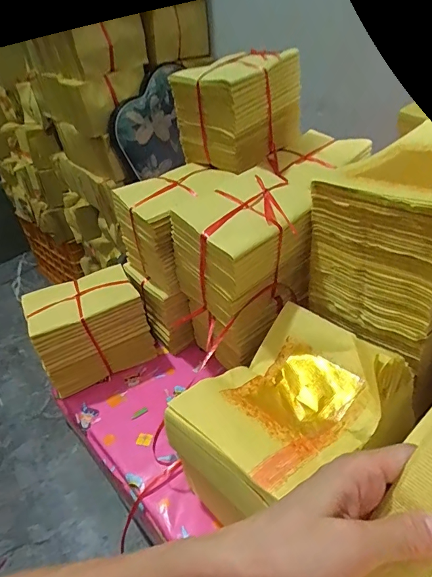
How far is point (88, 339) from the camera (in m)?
0.60
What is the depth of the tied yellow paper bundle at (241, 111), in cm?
61.6
